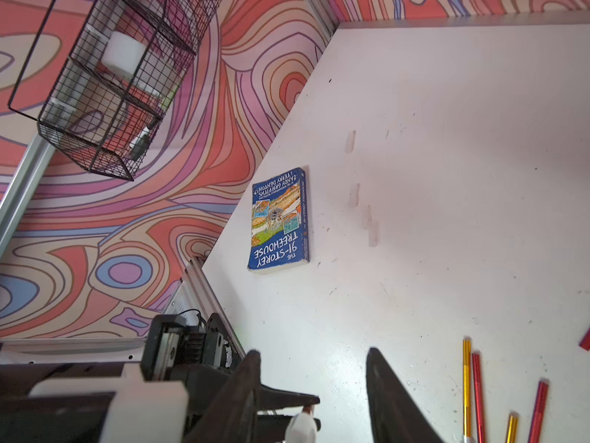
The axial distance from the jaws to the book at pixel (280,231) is 15.3 inches.
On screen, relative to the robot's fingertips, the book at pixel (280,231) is higher.
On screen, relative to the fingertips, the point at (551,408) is lower.
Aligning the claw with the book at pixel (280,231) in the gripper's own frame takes 2.9 inches to the left and 6.3 inches down.
